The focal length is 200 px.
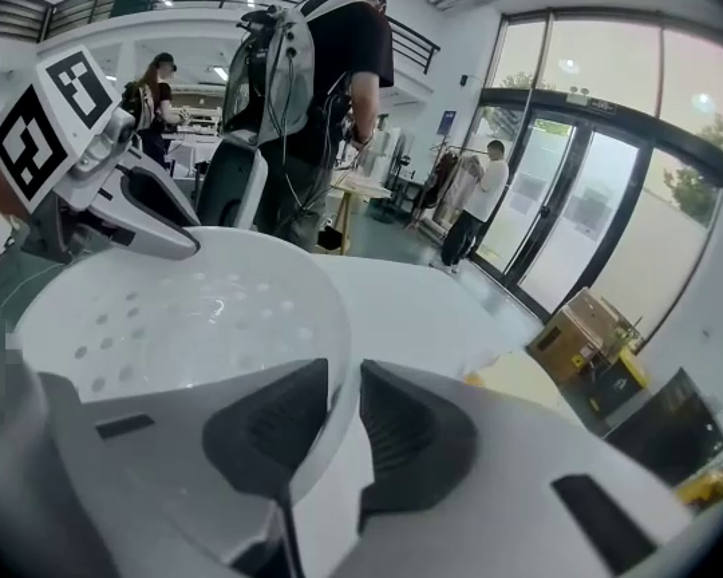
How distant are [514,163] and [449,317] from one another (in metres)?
3.17

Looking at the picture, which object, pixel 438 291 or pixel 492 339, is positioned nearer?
pixel 492 339

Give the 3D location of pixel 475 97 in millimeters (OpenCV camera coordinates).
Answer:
(1909, -2968, 2149)

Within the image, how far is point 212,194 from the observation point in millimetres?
580

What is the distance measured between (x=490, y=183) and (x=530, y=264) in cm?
121.8

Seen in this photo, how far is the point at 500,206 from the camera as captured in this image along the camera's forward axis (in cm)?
241.4

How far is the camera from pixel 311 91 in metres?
0.39

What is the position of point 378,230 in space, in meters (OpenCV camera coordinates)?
(0.249, -0.839, 2.840)

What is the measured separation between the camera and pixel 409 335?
244 mm

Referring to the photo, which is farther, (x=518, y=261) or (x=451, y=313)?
(x=518, y=261)

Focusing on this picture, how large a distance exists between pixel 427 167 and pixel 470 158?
0.98 meters

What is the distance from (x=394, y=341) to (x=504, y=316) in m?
2.26

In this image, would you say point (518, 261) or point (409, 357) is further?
point (518, 261)

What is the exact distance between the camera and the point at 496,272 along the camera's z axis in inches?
101.70

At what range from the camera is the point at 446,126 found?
2.60m

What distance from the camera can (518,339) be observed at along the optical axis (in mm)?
1677

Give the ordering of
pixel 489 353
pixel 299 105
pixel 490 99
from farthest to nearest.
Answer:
pixel 490 99, pixel 299 105, pixel 489 353

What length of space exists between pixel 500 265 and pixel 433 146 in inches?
89.61

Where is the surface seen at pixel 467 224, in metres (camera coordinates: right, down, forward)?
(1.148, -0.668, 1.968)

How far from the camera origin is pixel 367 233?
2.63 meters

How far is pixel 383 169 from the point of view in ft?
11.57

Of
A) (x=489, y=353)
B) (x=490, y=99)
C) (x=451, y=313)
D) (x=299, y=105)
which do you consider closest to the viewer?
(x=489, y=353)

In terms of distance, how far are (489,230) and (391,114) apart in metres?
3.65
